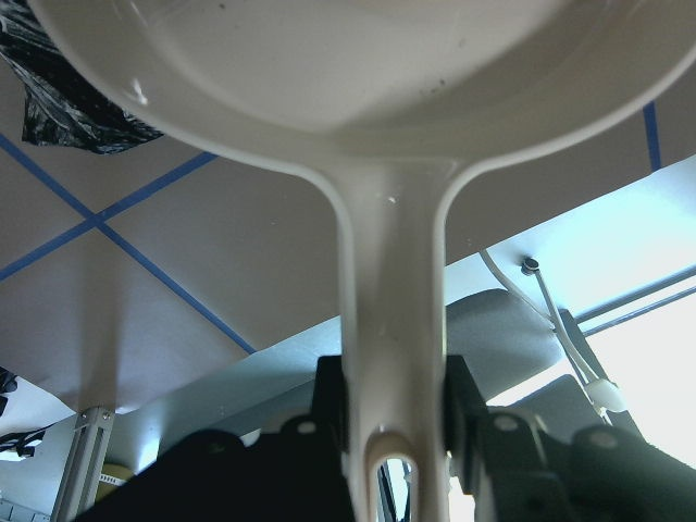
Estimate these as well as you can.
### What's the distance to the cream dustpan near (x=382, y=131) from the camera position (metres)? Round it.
Seen from the camera, the cream dustpan near (x=382, y=131) lies at a depth of 0.20 metres.

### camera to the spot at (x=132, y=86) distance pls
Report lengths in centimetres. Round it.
The spot at (x=132, y=86) appears at a camera distance of 16 centimetres.

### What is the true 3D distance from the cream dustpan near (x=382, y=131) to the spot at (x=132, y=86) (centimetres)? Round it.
From the cream dustpan near (x=382, y=131) to the spot at (x=132, y=86) it is 9 centimetres.

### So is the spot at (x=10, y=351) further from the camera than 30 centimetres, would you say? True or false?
true

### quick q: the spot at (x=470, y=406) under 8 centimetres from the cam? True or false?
false

